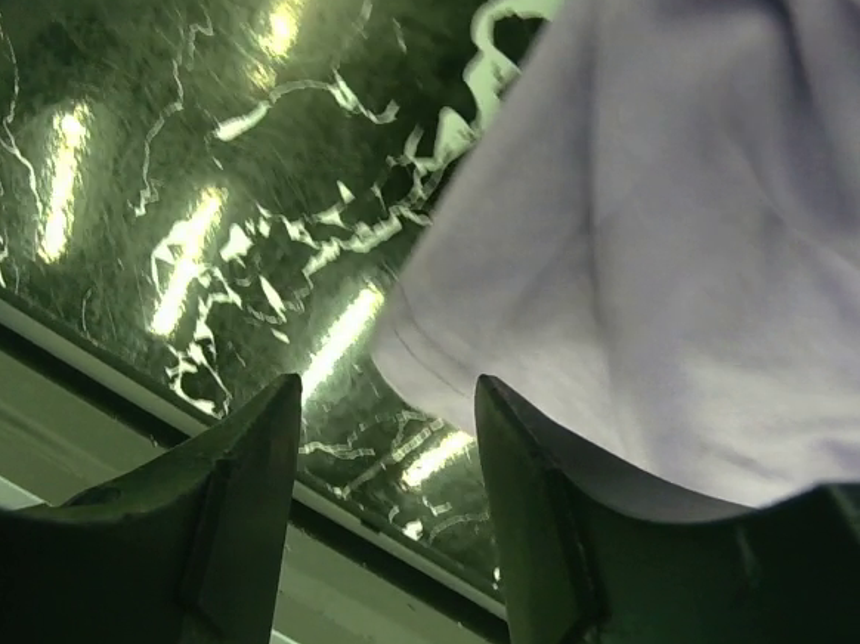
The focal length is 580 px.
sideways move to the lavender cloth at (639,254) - Right 2.4 inches
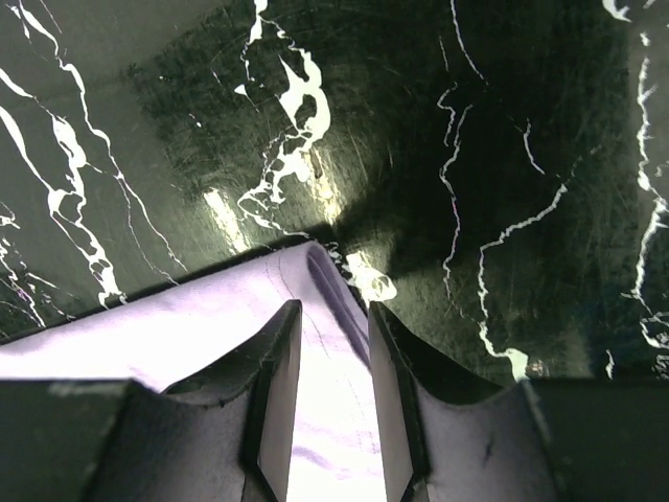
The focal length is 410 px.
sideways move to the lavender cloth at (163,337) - Left 3.4 inches
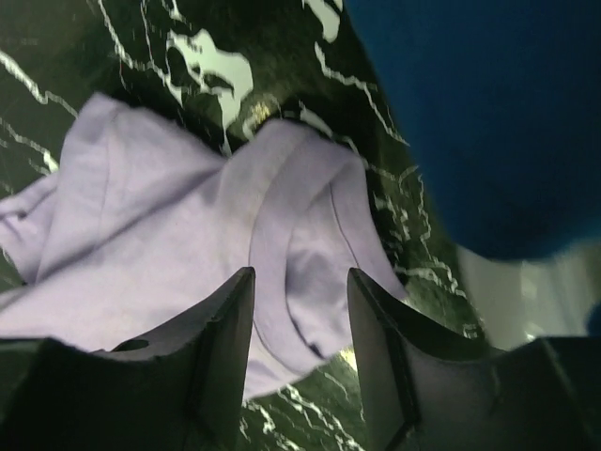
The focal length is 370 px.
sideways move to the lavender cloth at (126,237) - Left 3.5 inches
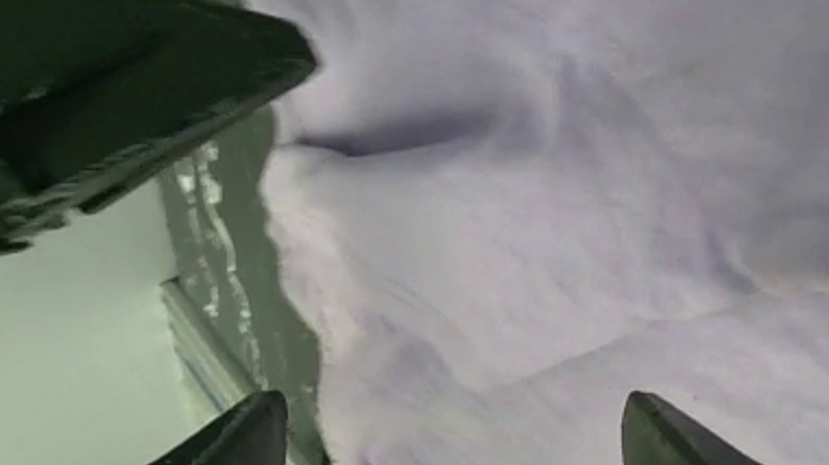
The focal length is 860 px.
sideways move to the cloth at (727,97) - Right 2.1 inches
